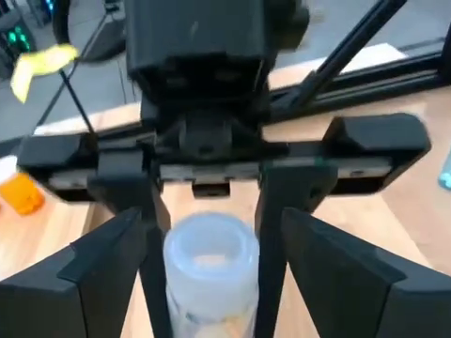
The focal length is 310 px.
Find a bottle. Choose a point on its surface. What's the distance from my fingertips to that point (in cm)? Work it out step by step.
Where the fingertips would meet: pixel (210, 225), depth ≈ 11.0 cm
Bottle: pixel (211, 243), depth ≈ 10.2 cm
Forward = object depth − fingertip depth = 10.2 − 11.0 = -0.8 cm
Right of the fingertips ≈ 0.0 cm
Down from the fingertips ≈ 0.5 cm
Straight-line distance = √(forward² + right² + down²) = √((-0.8)² + 0.0² + 0.5²) = 0.9 cm
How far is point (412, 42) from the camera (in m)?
2.20
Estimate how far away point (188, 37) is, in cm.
9.1
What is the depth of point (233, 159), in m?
0.15
